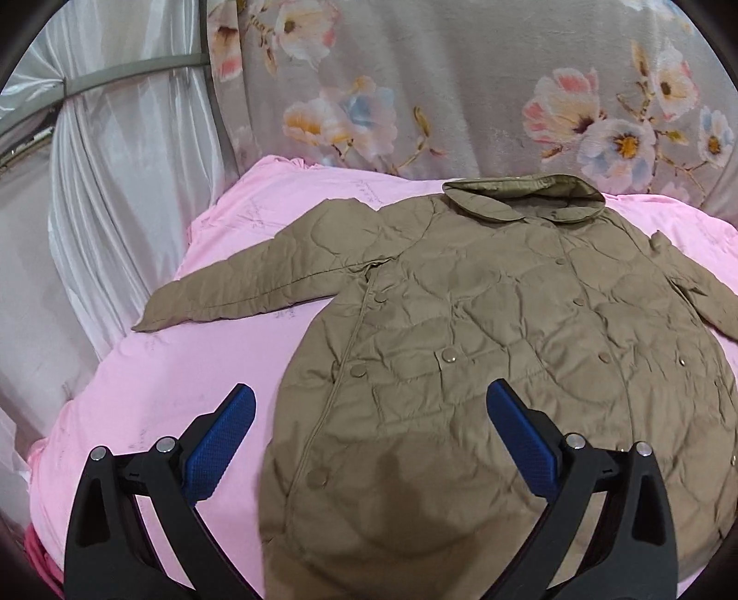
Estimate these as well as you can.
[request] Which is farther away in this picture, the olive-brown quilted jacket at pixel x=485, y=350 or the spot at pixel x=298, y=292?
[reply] The spot at pixel x=298, y=292.
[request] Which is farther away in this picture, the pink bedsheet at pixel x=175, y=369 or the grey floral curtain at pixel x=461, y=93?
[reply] The grey floral curtain.
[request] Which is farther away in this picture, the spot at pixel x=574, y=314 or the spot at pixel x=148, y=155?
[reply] The spot at pixel x=148, y=155.
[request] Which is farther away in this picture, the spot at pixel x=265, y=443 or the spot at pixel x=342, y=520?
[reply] The spot at pixel x=265, y=443.
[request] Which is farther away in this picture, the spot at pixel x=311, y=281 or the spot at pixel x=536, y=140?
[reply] The spot at pixel x=536, y=140.
